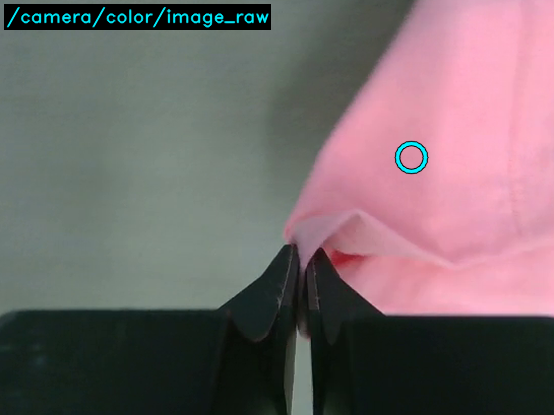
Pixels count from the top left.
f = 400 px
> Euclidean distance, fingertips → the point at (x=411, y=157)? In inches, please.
3.2 in
